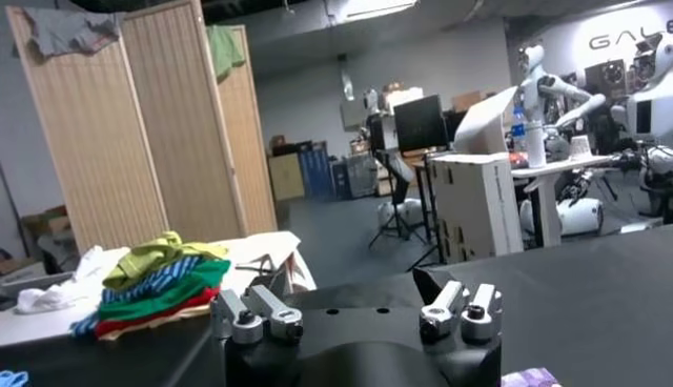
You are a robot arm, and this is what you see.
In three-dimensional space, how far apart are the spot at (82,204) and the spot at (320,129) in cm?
575
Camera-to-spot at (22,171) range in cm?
329
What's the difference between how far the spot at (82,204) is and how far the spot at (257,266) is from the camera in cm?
102
